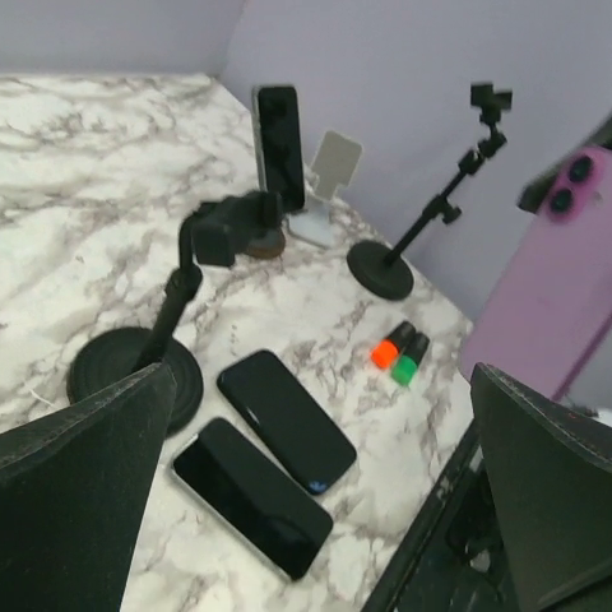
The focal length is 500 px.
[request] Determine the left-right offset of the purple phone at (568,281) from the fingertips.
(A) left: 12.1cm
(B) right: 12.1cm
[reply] (B)
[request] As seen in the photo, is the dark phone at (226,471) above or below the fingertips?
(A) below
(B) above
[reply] (A)
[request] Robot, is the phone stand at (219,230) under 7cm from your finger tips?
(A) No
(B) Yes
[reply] (A)
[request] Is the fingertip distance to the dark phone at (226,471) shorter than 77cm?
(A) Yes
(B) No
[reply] (A)
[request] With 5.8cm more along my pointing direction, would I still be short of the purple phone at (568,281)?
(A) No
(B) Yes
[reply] (B)
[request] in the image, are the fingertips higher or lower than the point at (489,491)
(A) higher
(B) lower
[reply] (A)
